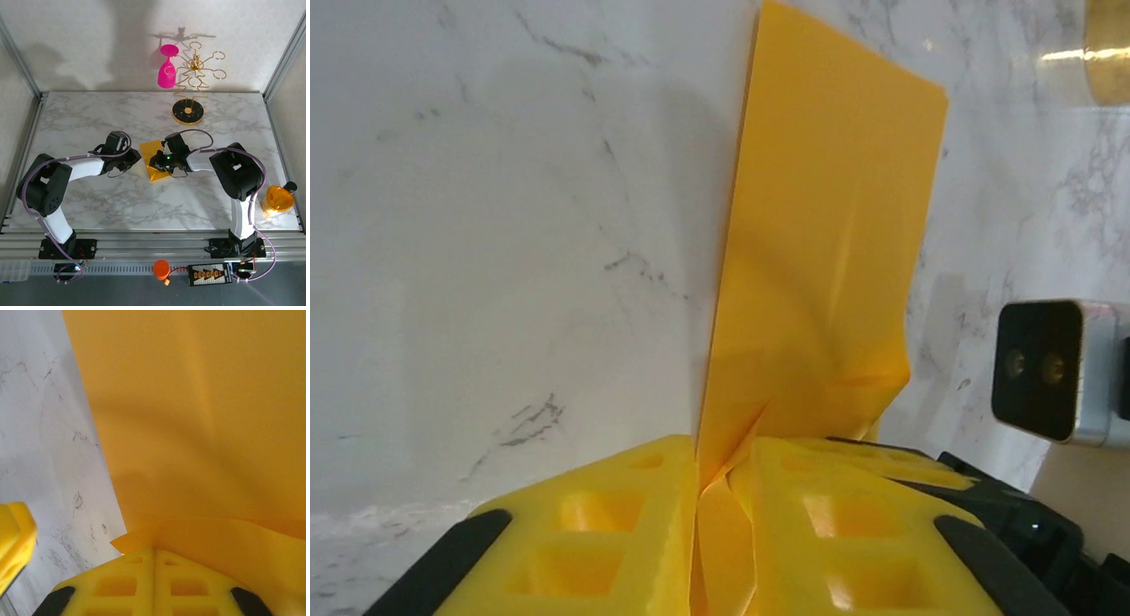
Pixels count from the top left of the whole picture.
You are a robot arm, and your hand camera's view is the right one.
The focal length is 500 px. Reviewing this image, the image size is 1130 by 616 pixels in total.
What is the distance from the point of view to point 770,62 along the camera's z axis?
0.118 meters

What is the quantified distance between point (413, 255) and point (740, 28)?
8.2cm

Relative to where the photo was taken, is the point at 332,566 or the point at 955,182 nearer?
the point at 332,566

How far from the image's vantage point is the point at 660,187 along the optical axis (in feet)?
0.352

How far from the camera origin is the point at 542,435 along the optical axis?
10.4 cm

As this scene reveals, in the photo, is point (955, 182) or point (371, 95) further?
point (955, 182)

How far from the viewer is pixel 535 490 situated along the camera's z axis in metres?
0.070

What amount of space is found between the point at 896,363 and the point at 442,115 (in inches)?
6.76

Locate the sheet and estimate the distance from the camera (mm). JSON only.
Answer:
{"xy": [835, 244], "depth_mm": 153}

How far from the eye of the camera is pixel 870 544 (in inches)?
2.29

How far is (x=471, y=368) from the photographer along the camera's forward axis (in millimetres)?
91

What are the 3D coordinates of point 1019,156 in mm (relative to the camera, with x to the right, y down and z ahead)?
(139, -69, 229)

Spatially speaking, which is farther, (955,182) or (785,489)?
(955,182)

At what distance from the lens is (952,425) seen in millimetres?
261

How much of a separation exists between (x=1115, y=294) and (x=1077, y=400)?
0.412 metres

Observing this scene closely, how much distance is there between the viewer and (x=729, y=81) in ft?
0.367

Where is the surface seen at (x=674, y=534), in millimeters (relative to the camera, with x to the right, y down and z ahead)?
(-6, 31, 67)

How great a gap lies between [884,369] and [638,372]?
112mm
